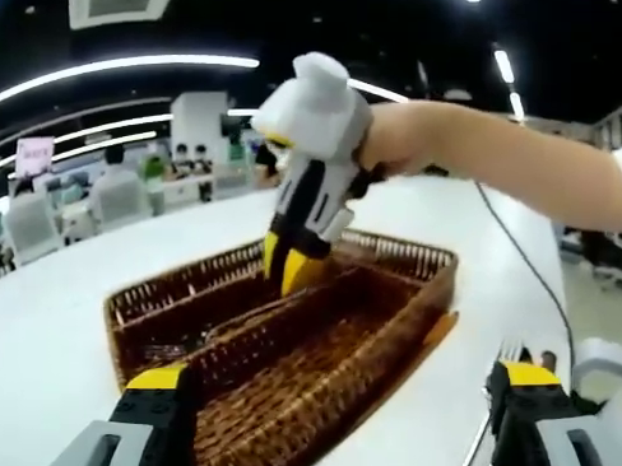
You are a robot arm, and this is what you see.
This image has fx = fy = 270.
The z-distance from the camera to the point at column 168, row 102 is 3.24 m.
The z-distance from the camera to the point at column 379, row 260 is 0.38 m.
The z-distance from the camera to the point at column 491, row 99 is 3.16 m.
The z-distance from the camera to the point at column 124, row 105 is 2.81 m.
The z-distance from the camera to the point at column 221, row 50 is 2.75 m.
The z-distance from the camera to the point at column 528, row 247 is 0.40 m.
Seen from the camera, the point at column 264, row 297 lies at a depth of 0.30 m.
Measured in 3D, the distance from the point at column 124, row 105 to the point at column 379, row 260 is 4.13 m.
